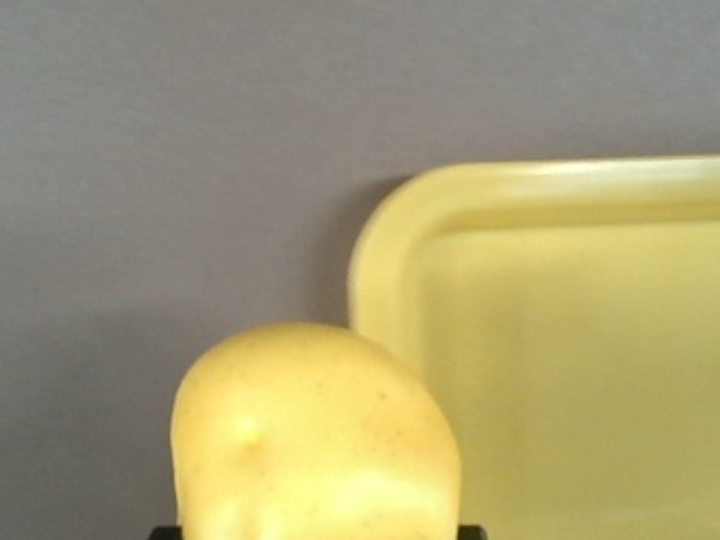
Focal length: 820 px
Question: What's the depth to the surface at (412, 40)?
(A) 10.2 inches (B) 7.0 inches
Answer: A

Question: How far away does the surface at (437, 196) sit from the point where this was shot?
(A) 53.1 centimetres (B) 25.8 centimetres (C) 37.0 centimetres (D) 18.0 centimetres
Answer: B

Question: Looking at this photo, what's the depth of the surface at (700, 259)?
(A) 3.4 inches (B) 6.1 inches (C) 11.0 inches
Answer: C

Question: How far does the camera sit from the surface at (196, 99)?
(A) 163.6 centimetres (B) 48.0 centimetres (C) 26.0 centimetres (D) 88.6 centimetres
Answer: C

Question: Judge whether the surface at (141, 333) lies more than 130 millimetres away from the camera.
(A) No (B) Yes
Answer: B

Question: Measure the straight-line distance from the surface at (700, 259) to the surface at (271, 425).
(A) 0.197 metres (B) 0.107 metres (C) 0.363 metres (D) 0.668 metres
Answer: A

